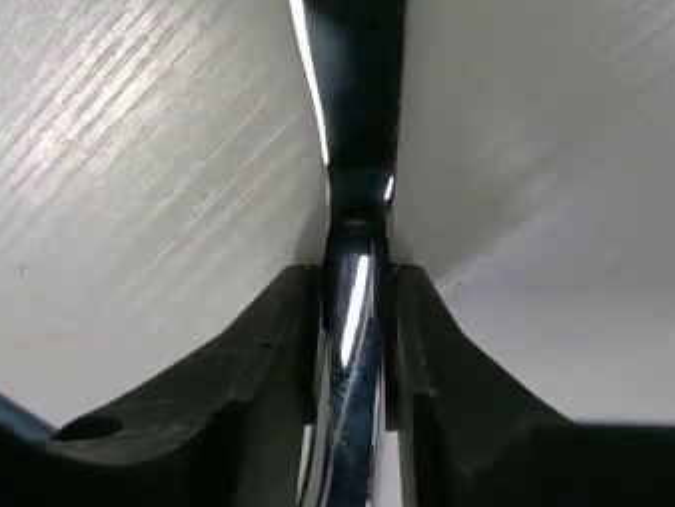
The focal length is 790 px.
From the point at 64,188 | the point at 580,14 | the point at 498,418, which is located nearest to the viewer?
the point at 498,418

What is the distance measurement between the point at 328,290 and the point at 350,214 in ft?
0.051

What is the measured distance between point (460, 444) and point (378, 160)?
0.069 metres

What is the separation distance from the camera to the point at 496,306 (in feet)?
0.494

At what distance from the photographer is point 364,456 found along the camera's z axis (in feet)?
0.500

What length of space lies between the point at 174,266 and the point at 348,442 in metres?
0.046

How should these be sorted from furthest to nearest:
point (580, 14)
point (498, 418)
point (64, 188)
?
point (64, 188) → point (580, 14) → point (498, 418)

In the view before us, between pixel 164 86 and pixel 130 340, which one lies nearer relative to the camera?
pixel 164 86

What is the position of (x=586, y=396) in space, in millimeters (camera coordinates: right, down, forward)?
(52, 29, 162)

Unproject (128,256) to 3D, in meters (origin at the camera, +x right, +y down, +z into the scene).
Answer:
(-0.039, 0.000, 0.150)

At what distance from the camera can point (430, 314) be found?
0.382 ft

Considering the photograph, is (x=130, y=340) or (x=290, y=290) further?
(x=130, y=340)

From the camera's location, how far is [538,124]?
0.131 meters

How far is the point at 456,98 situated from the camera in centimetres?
12.9

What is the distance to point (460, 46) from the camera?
124mm

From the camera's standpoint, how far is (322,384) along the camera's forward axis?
14.9 centimetres

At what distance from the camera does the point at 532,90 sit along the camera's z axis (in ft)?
0.419

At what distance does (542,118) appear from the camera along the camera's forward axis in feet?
0.427

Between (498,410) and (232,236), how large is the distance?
77 millimetres

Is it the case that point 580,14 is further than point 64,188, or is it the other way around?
point 64,188

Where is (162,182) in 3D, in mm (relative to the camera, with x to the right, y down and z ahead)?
(-31, -13, 141)
